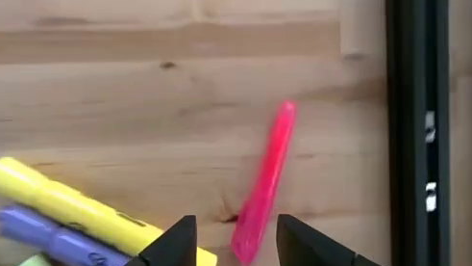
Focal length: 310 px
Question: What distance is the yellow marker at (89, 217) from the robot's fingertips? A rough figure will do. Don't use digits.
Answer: eighty-two millimetres

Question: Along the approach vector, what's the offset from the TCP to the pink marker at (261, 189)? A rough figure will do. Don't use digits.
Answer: sixty-three millimetres

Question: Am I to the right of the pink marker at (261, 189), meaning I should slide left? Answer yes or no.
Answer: no

